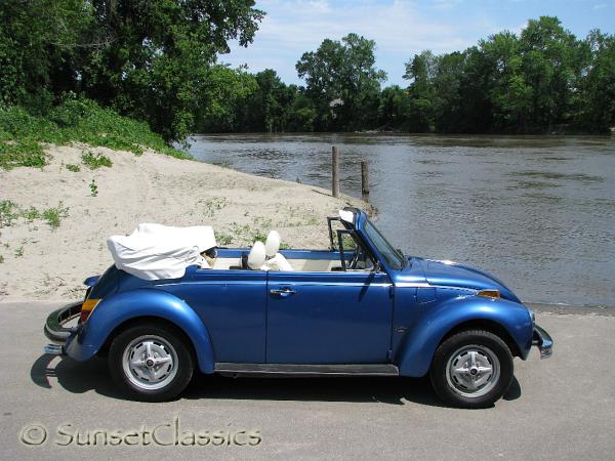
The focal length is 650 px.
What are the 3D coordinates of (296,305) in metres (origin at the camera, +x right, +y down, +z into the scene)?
(-0.08, 0.56, 4.83)

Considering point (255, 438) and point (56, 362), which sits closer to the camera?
point (255, 438)

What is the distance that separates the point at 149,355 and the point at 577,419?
10.4ft

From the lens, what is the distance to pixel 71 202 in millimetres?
13336

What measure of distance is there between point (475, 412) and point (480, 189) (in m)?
21.8

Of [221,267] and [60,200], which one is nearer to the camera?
[221,267]

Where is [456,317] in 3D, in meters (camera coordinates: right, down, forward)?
(1.09, 0.64, 4.79)

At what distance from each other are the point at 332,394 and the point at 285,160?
37.8 meters

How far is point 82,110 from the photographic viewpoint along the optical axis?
85.4 ft

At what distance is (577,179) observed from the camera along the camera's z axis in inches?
1131

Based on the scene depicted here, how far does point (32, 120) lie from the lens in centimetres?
2009

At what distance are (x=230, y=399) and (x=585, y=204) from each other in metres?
19.1

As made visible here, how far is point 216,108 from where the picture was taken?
3123cm

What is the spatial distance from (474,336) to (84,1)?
90.0ft

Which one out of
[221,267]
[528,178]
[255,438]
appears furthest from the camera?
[528,178]

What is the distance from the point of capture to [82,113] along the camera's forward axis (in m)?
25.8

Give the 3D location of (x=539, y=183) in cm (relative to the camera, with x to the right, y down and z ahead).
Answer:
(971, -195, 2731)

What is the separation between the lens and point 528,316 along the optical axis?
16.3ft

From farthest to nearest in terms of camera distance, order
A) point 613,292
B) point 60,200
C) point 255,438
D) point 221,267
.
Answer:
point 60,200
point 613,292
point 221,267
point 255,438

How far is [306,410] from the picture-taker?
4809 millimetres

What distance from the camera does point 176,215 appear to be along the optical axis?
13.7 metres

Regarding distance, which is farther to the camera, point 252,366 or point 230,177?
point 230,177

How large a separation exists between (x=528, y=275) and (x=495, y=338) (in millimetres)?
6778
